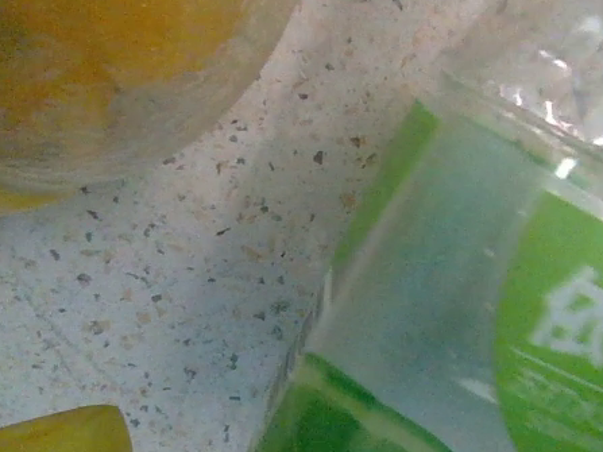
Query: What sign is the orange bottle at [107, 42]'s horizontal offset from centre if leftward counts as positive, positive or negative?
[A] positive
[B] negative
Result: A
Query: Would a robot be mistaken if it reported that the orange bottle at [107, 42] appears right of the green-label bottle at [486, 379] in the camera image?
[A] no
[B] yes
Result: B
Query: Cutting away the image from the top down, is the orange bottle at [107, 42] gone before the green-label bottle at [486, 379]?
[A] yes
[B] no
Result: A
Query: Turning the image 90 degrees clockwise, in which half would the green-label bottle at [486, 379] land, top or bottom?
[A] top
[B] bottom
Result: B
